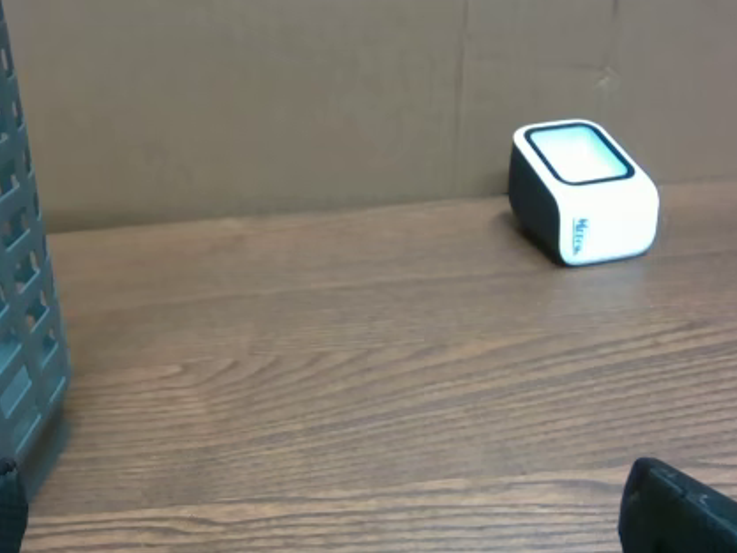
Tell me how much farther the gripper must advance to line up with the scanner near [585, 191]. (Unit: inches) Use a full sentence. Moving straight along its axis, the tool tip reaches the level of the scanner near [585, 191] after 15 inches.
Compute the lateral displacement of the scanner near [585, 191] from the center of the fingertips. (Unit: inches) Use a full sentence. With respect to the gripper tips, the lateral displacement of the scanner near [585, 191] is 9 inches right.
